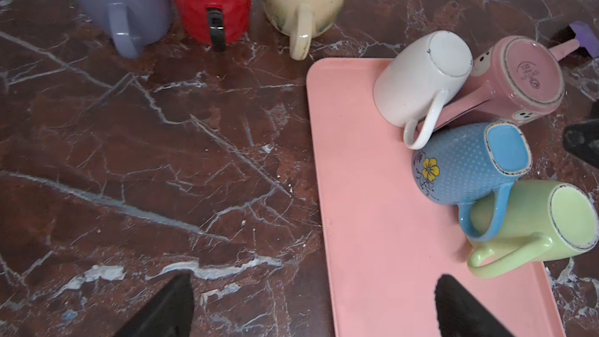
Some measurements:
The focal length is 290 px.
In a horizontally flipped copy of this image, which side of the white mug at pixel (422,78) would the green mug at pixel (550,229) be on, right or left? Answer: left
For a vector drawn from the green mug at pixel (550,229) to the white mug at pixel (422,78) in image coordinates, does its horizontal component point left or right? Answer: left
If this photo were mirrored side-to-side, on which side of centre would the blue mug at pixel (473,159) be: right or left? Answer: left
Were the photo reflected across its vertical midline, where would the blue mug at pixel (473,159) end up, right or left? Answer: left
Rejecting the object shown higher in the frame, which of the blue mug at pixel (473,159) or the white mug at pixel (422,78) would be chosen? Answer: the blue mug
